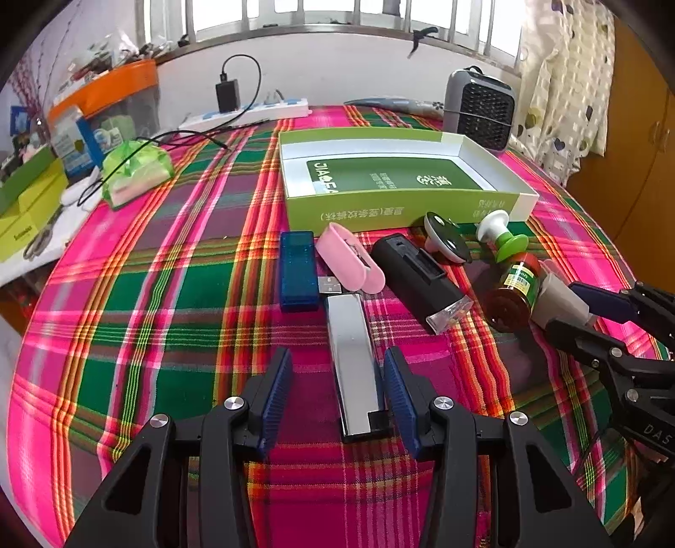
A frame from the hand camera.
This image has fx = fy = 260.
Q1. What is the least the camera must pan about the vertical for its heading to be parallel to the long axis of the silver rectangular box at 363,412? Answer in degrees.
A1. 9 degrees

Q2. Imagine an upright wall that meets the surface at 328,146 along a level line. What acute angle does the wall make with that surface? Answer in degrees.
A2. 6 degrees

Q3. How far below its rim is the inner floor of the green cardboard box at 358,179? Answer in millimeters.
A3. 33 millimeters

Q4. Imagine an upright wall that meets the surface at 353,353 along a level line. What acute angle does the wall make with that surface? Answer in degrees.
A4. 86 degrees

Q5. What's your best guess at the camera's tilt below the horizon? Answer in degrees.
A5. 49 degrees

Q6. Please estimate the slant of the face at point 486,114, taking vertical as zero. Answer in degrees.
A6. 10 degrees

